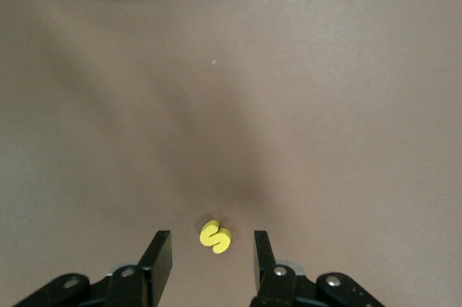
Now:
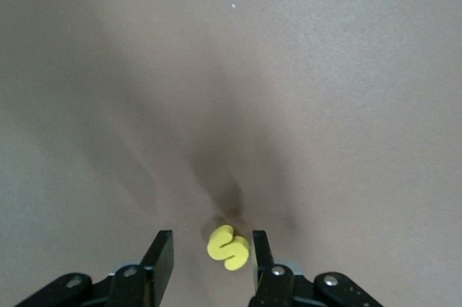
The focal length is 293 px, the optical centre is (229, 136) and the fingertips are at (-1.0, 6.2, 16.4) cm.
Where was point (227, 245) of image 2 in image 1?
[214, 234]
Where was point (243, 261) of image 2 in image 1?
[226, 246]
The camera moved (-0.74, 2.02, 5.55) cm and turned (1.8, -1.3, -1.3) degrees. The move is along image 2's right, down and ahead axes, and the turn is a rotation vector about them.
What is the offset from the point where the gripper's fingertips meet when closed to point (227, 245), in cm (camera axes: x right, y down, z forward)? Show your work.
In image 1: (214, 234)
Lens distortion: small
With the camera's turn undone = (214, 234) rotated by (-1.8, 1.3, 1.3) degrees = (218, 244)
Disparity in x = 218 - 227 = -9 px, too small to triangulate
Estimated depth ≈ 17.0 cm
Right of the camera = (x - centre x) × depth / focal length = (227 - 229) × 17.0 / 293 = -0.1 cm
Down from the camera = (y - centre y) × depth / focal length = (245 - 136) × 17.0 / 293 = 6.3 cm
Offset = (right, down, depth) - fingertips = (-0.1, 6.3, 17.0) - (-1.0, 6.2, 16.4) = (0.9, 0.1, 0.6) cm
Between the fingers? maybe
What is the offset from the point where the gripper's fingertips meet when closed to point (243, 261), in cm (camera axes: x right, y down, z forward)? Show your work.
In image 1: (226, 246)
Lens distortion: small
With the camera's turn undone = (226, 246) rotated by (-1.8, 1.3, 1.3) degrees = (230, 257)
Disparity in x = 230 - 243 = -13 px
Pixels from centre = 230 - 229 = 1 px
Depth = (focal length × move right - pixels from centre × move ahead) / disparity = (293 × (-0.74) - 1 × 5.55) / (-13) = (-216.82 - 5.55) / (-13) = -222.37 / (-13) = 17.1 cm
Right of the camera = (x - centre x) × depth / focal length = (243 - 229) × 17.1 / 293 = 0.8 cm
Down from the camera = (y - centre y) × depth / focal length = (261 - 136) × 17.1 / 293 = 7.3 cm
Offset = (right, down, depth) - fingertips = (0.8, 7.3, 17.1) - (-1.0, 6.2, 16.4) = (1.8, 1.1, 0.7) cm
Between the fingers? maybe
